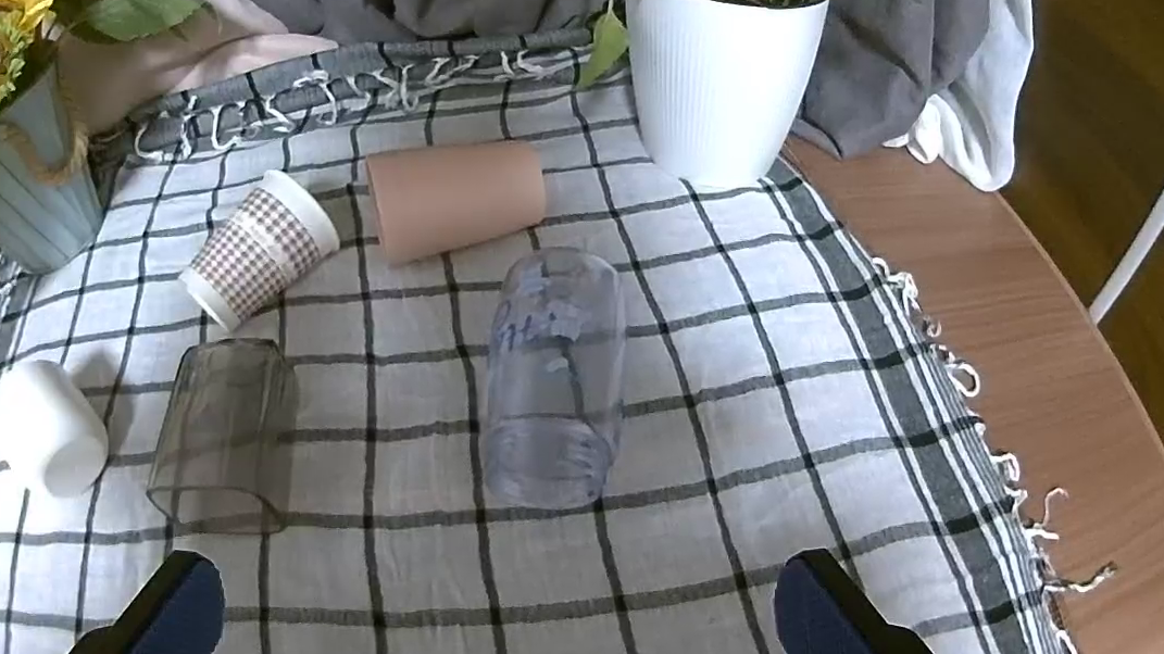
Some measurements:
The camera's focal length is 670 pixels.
What's the grasp width for the tan cup near 436,197?
about 0.064 m
Camera-to-white cup near 38,418 range?
about 0.317 m
In this picture, how far from the camera is the patterned paper cup near 273,241?
about 0.394 m
I'd like the real length of the tan cup near 436,197, please.
about 0.107 m
In the actual world, the white cup near 38,418 is how far from the patterned paper cup near 273,241?
about 0.181 m
